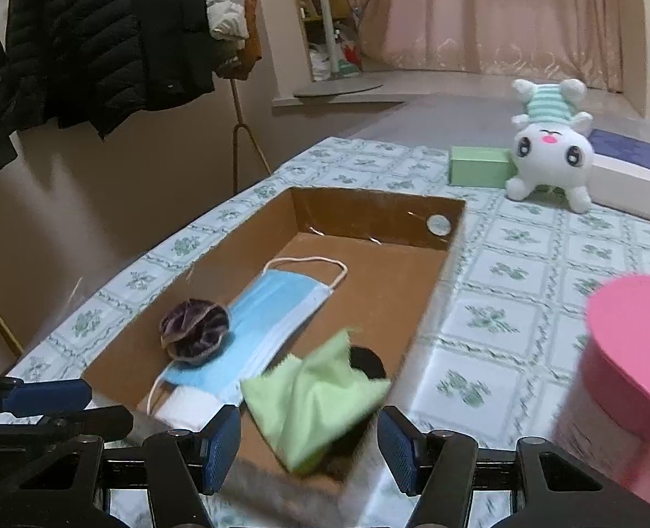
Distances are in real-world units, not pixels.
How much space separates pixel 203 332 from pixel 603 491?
30.0cm

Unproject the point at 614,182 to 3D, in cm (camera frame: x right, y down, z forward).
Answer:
(42.0, -13.2, 49.0)

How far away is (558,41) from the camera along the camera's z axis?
159.5cm

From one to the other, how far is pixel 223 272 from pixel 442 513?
0.37m

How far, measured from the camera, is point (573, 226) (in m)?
0.48

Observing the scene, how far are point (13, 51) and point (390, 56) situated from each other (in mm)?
1873

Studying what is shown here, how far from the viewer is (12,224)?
1067 mm

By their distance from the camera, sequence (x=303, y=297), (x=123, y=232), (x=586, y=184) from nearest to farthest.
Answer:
(x=303, y=297)
(x=586, y=184)
(x=123, y=232)

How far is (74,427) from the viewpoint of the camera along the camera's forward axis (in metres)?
0.16

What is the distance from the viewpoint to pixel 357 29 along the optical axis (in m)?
2.11

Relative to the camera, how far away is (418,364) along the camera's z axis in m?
0.28

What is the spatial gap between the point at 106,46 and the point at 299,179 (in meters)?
0.60

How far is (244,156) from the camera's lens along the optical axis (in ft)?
6.00

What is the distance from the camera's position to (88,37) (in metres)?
0.76

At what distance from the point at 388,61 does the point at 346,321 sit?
216.9 cm

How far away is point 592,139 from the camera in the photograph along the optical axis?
0.60m

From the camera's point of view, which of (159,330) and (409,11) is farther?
(409,11)

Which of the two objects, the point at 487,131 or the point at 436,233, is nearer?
the point at 436,233

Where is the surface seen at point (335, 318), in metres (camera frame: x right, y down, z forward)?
(0.010, 0.051, 0.381)

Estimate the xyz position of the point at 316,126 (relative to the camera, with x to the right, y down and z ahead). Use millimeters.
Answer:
(-31, -593, 1719)

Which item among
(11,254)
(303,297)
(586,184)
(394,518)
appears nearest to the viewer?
(394,518)

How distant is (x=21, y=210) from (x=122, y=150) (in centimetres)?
43.5
